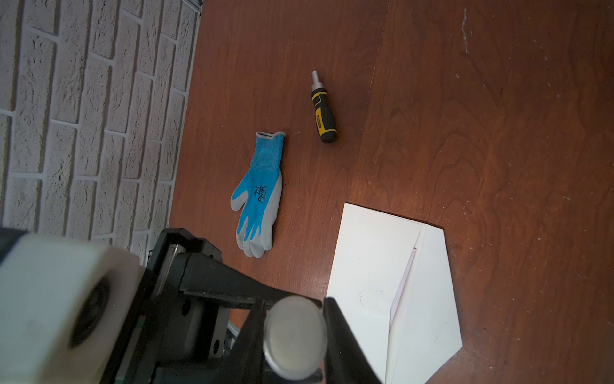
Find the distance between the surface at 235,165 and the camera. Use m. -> 0.482
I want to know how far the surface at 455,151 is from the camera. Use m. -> 0.258
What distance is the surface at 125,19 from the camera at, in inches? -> 21.1
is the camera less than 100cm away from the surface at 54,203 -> Yes.
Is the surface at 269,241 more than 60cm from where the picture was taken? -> No.
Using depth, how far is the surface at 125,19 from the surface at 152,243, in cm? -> 57.8
